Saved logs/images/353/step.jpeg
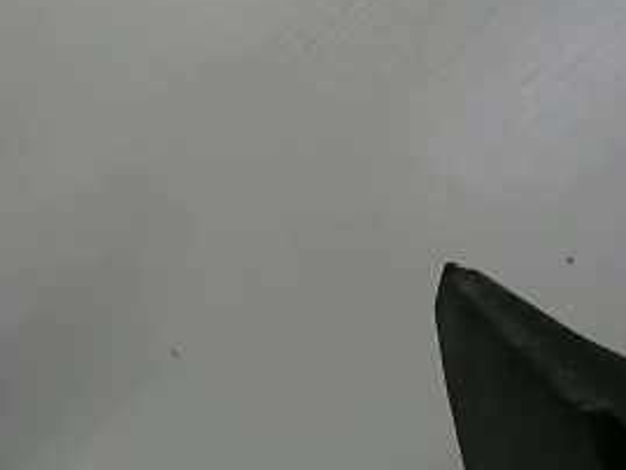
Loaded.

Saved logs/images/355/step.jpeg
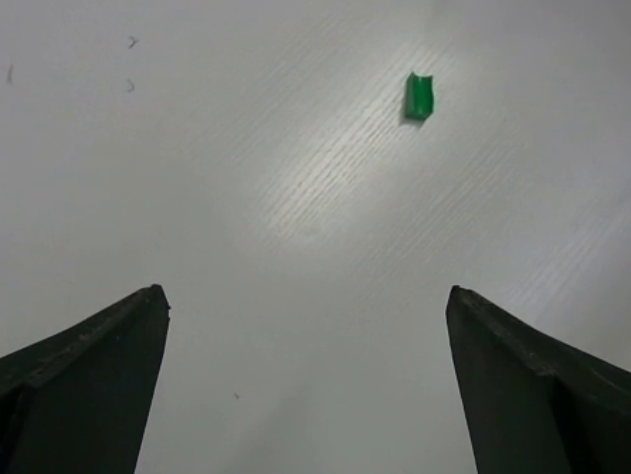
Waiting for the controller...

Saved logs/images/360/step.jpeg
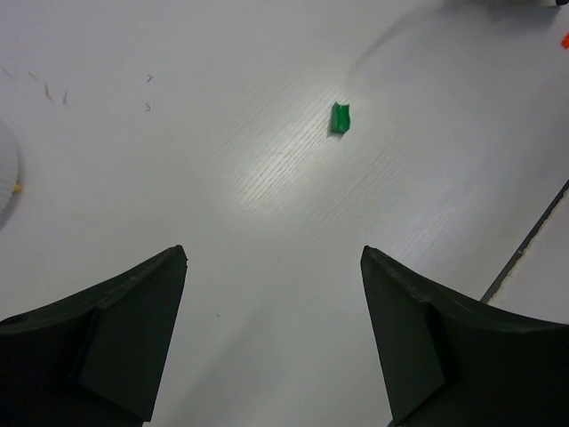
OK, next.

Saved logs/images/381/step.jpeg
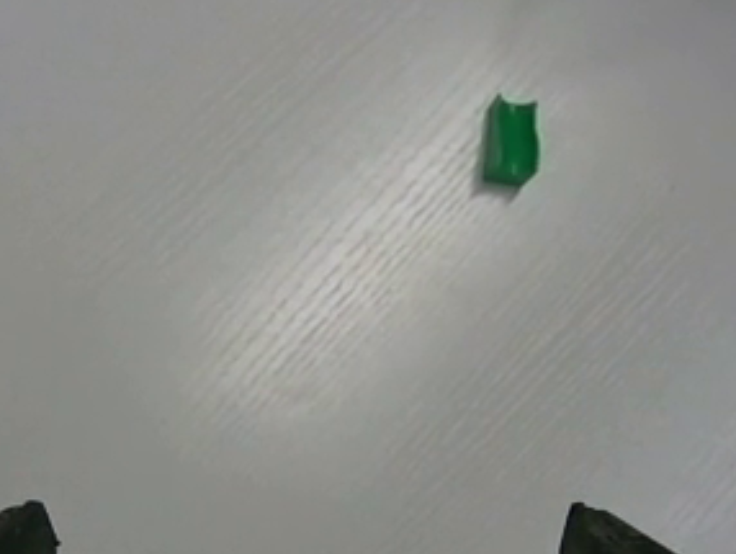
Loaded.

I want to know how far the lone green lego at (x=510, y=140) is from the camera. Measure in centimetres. 38.5
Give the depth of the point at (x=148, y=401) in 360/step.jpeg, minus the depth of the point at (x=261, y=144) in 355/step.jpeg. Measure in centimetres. -27.4
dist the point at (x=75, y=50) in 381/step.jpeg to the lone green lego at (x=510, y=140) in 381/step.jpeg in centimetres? 16.2
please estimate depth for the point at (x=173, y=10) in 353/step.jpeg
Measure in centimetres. 35.6
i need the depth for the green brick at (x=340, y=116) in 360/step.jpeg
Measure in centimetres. 37.3
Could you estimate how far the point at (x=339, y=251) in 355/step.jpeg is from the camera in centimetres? 38.3
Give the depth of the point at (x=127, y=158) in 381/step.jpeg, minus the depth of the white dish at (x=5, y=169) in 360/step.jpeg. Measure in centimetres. 8.2
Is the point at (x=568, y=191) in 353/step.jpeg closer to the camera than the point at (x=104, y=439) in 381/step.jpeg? no
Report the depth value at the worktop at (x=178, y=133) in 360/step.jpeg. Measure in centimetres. 35.4
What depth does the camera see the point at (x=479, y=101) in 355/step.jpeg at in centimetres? 40.6
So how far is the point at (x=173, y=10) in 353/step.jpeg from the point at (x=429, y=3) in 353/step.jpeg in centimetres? 10.7
